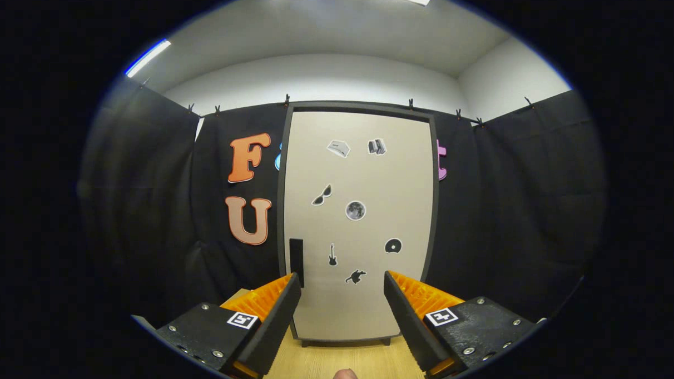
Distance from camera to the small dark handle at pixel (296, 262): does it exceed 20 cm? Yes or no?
Yes.

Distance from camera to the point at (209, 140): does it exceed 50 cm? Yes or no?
Yes.

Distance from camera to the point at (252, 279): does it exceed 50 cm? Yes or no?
Yes.

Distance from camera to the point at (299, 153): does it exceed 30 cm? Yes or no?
Yes.

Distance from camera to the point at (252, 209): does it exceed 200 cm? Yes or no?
No.

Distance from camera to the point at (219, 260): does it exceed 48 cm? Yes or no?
Yes.

